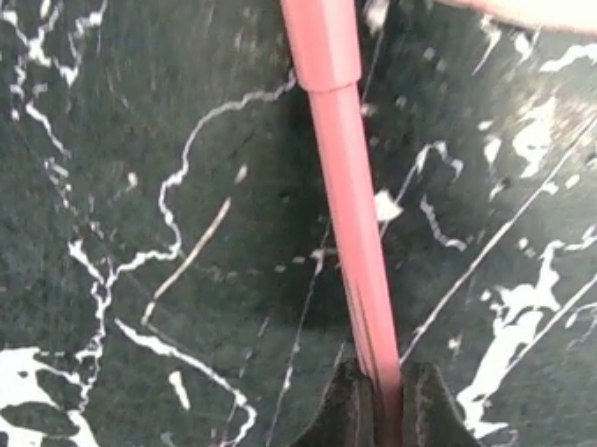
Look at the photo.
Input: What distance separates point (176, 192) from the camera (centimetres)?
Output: 14.7 cm
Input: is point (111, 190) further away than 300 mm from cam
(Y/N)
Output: N
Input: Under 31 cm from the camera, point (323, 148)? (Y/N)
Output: Y
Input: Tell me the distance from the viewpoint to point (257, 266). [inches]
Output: 6.0 in
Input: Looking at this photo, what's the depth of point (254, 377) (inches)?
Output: 6.6 in
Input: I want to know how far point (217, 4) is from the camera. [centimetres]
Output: 12.8 cm
